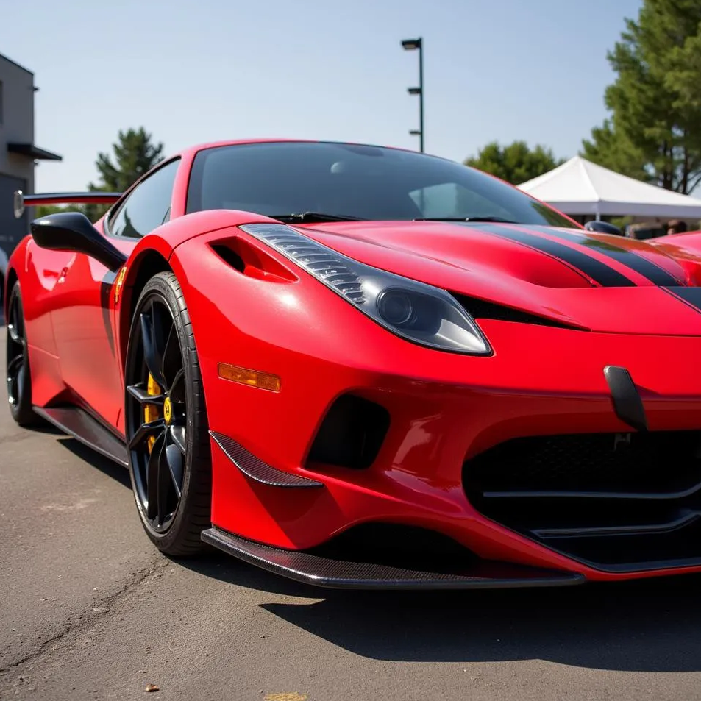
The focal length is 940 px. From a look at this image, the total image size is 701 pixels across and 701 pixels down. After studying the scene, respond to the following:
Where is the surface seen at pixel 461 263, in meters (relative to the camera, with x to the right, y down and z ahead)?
(0.27, -0.21, 2.26)

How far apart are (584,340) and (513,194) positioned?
1.75 metres

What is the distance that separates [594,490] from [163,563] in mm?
1134

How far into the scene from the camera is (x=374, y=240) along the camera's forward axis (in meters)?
2.41

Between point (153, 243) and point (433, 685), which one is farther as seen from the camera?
point (153, 243)

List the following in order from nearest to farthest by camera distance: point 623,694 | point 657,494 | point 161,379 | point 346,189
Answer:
point 623,694
point 657,494
point 161,379
point 346,189

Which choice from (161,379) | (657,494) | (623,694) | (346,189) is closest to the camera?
(623,694)

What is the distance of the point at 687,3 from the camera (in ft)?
92.0

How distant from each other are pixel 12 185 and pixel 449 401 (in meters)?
28.8

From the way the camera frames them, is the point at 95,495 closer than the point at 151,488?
No

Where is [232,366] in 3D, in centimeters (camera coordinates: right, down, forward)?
(-26, 4, 205)

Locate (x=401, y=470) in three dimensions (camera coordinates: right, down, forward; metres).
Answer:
(0.10, 0.23, 1.81)

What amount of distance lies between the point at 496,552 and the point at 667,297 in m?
0.78

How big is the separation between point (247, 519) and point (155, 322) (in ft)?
2.38

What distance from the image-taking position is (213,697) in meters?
1.63

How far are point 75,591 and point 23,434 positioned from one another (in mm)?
2279

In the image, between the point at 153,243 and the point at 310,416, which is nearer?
the point at 310,416

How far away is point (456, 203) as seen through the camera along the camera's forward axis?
3308 millimetres

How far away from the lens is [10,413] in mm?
4842

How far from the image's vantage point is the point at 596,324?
198cm

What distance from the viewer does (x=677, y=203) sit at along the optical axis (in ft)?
51.9

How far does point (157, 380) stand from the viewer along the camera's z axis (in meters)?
2.49

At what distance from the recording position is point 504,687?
165cm
